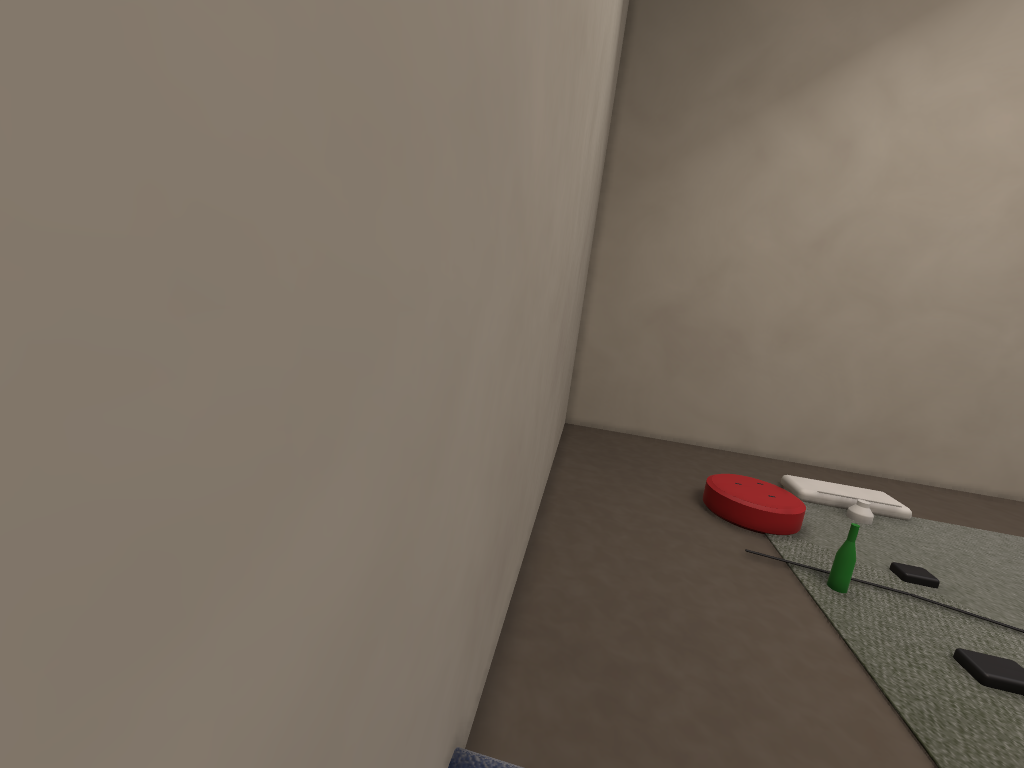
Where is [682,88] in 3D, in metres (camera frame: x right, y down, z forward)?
(0.733, -1.270, 1.840)

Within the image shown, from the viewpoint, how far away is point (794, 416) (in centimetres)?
196.6

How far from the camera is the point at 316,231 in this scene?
12.1 centimetres

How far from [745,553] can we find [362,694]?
1191 millimetres

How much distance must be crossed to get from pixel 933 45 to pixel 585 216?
1.68 meters

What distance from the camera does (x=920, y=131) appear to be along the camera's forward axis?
5.590 ft

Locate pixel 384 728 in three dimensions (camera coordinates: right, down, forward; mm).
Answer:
(-72, 195, 242)

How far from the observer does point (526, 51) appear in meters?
0.31

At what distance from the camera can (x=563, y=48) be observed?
1.515ft

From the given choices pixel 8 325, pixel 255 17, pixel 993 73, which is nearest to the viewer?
pixel 8 325

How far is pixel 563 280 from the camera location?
2.900ft

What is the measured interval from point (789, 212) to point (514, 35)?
6.648ft

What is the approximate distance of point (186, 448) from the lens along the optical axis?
3.61 inches

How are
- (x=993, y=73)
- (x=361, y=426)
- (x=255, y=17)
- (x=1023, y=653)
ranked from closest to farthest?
1. (x=255, y=17)
2. (x=361, y=426)
3. (x=1023, y=653)
4. (x=993, y=73)

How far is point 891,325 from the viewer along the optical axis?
1.83 meters

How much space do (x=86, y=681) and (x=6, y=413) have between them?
54mm

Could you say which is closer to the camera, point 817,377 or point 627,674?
point 627,674

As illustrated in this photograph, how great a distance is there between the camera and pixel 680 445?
2041mm

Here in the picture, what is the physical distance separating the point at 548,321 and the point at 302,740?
63.7 centimetres

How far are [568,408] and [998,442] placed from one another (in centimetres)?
182.5

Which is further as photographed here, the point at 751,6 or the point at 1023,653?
the point at 751,6

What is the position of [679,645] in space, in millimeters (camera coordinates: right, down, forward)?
(305, 476, 780)

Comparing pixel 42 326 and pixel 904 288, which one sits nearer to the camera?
pixel 42 326
